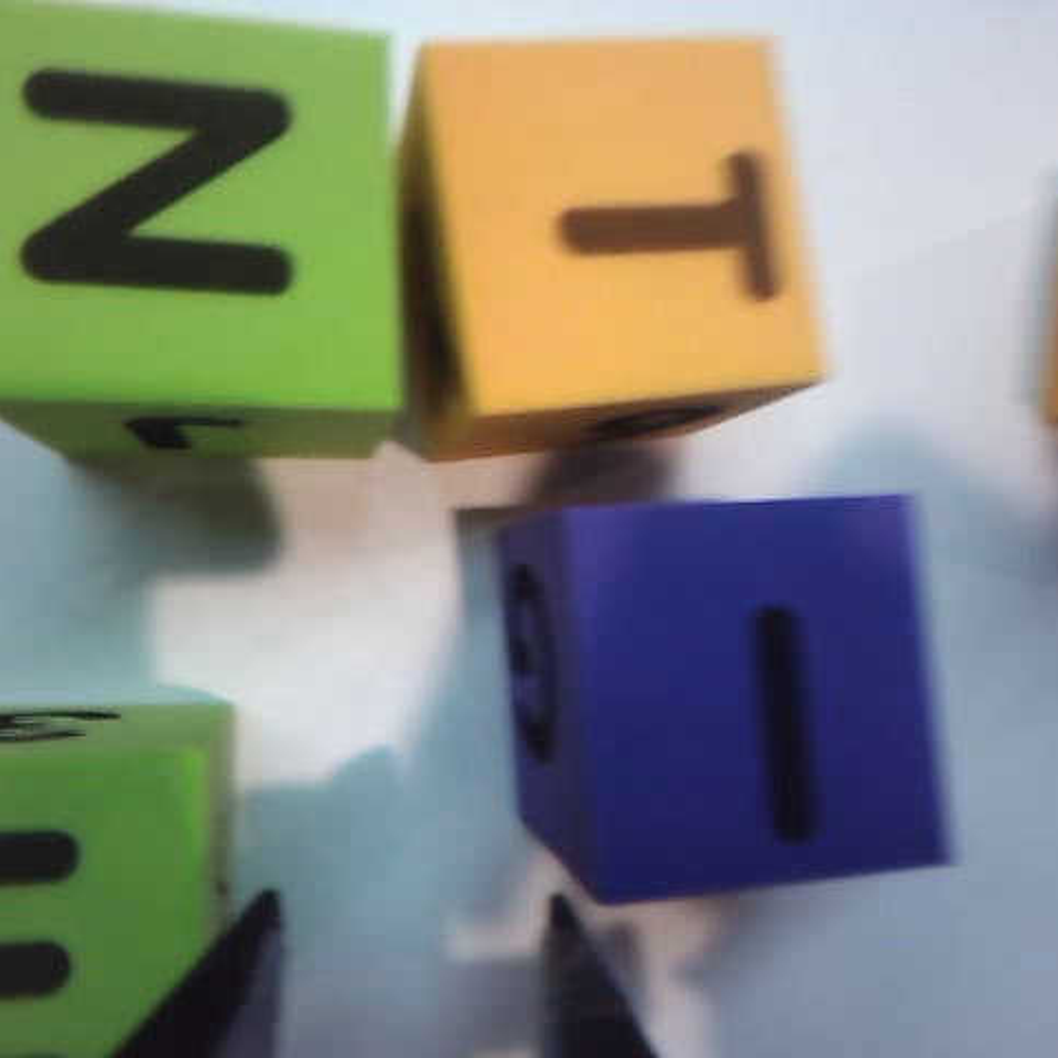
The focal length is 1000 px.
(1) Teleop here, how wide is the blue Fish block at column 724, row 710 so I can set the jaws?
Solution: about 6.2 centimetres
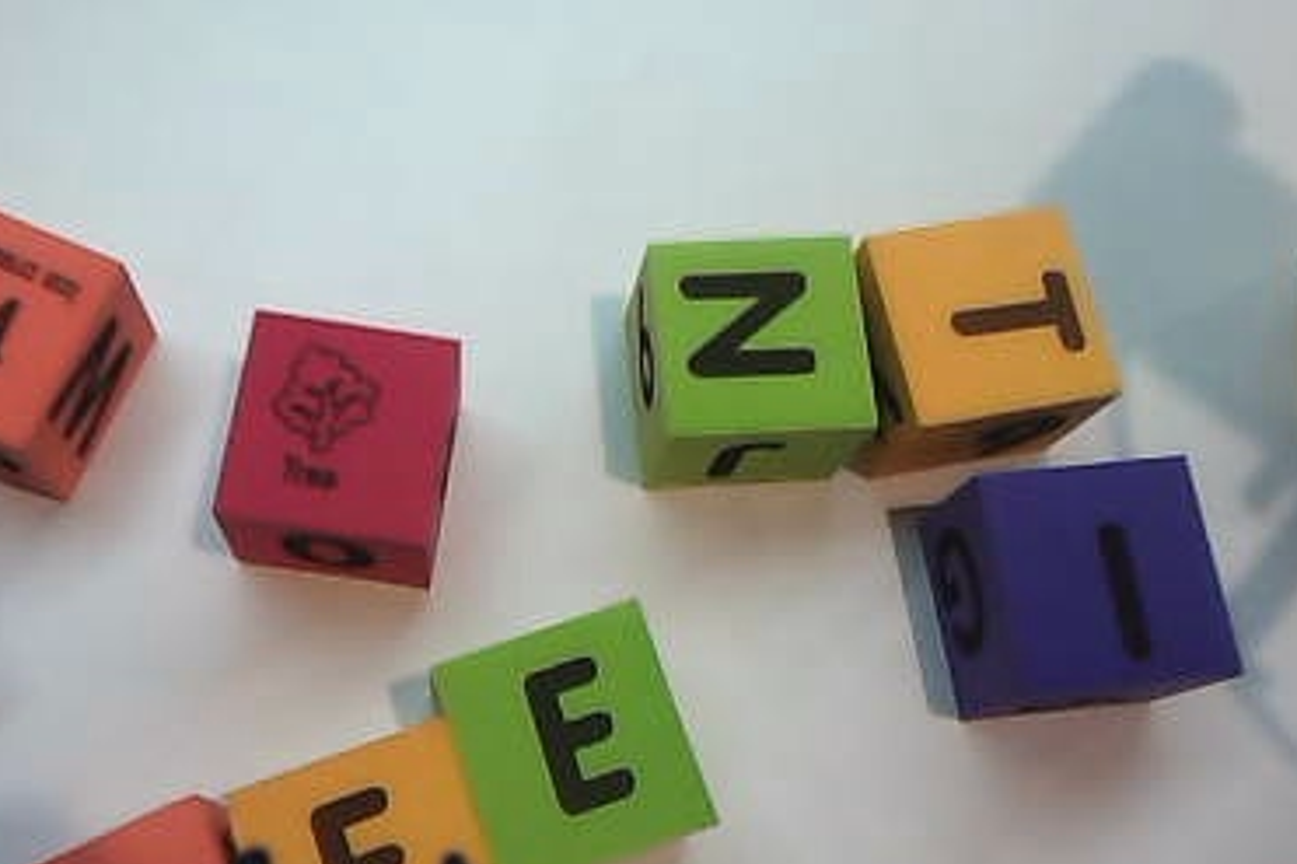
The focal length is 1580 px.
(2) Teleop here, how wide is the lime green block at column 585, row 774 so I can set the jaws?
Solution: about 4.7 centimetres
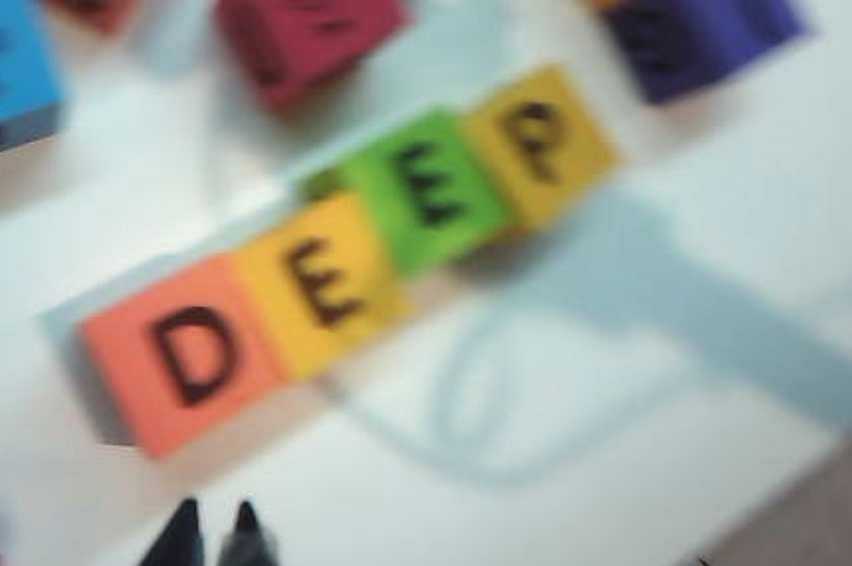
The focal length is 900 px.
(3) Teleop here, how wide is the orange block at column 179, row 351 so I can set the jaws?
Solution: about 5.0 centimetres
